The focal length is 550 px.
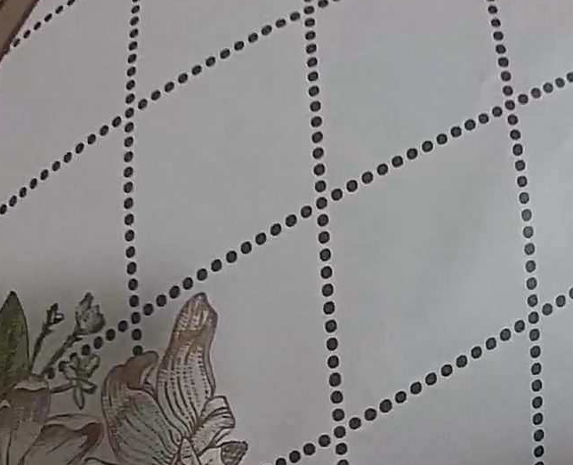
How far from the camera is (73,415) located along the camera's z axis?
167mm

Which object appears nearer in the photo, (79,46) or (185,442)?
(185,442)

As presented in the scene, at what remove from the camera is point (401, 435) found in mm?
151

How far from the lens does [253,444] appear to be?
0.16 meters

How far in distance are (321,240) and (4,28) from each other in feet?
0.52

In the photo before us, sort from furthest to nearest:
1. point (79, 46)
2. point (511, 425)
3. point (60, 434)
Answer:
1. point (79, 46)
2. point (60, 434)
3. point (511, 425)

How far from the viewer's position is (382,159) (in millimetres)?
165

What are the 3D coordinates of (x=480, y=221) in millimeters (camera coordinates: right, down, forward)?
(58, -4, 157)

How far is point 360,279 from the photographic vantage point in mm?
160

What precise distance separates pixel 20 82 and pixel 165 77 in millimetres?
63

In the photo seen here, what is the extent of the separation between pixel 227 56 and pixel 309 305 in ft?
0.29

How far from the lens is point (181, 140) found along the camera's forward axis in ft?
0.57

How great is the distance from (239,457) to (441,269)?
0.08 m

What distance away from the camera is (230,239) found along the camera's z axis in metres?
0.17

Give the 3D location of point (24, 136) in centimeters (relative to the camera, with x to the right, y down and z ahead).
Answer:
(-9.8, -3.9, 18.6)

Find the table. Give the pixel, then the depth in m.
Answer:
(447, 162), 0.161 m

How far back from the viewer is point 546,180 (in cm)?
15.6

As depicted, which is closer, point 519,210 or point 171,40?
point 519,210
